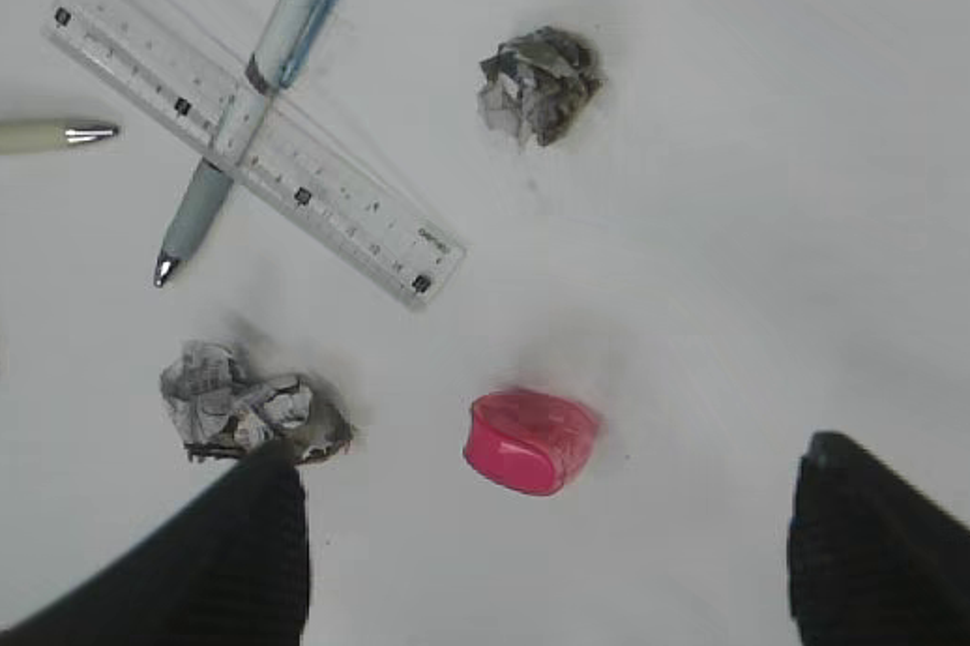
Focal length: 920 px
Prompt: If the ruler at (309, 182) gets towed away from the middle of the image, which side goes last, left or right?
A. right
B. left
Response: A

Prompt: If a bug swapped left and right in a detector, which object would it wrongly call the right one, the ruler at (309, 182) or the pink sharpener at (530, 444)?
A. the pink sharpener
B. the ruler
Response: B

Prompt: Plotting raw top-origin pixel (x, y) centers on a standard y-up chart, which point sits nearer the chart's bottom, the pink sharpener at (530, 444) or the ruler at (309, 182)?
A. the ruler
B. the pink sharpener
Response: A

